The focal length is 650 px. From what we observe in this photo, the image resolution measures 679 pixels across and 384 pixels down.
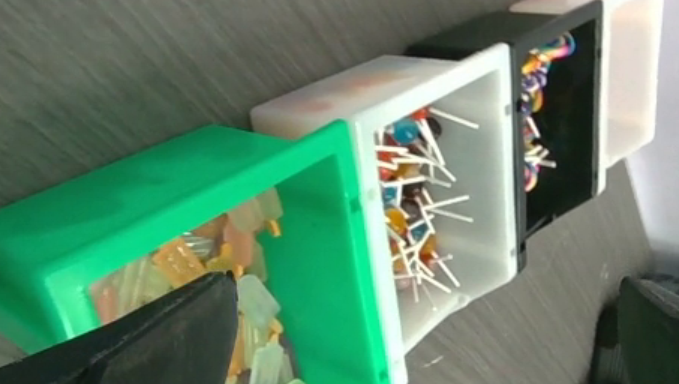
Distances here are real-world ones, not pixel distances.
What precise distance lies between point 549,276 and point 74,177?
1.546 feet

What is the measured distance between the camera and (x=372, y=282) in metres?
0.278

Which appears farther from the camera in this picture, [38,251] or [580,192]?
[580,192]

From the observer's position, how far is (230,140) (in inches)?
10.34

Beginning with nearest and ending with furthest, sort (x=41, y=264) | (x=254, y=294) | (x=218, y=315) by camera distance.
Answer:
(x=218, y=315) → (x=41, y=264) → (x=254, y=294)

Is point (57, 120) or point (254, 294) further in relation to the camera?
point (254, 294)

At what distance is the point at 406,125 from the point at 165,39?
126 millimetres

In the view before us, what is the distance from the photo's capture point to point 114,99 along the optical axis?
265 mm

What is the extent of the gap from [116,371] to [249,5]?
0.231 m

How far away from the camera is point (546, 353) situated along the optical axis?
644 millimetres

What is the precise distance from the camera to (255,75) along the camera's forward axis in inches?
12.23

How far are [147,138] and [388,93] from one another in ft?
0.328

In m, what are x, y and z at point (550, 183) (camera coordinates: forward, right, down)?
(0.458, 0.155, -0.006)

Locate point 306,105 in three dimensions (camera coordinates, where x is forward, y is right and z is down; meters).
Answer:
(0.293, -0.013, -0.038)

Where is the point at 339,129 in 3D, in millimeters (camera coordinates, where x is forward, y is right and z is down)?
(245, 1, -23)

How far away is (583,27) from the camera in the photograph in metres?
0.400

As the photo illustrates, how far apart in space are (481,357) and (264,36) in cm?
34.9

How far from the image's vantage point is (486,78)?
1.068 feet

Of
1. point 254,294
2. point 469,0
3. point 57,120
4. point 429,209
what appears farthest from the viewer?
point 469,0

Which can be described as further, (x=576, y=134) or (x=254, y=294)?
(x=576, y=134)

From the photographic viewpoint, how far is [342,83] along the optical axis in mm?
322

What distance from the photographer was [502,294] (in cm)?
54.4

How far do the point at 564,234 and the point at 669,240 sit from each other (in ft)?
1.091
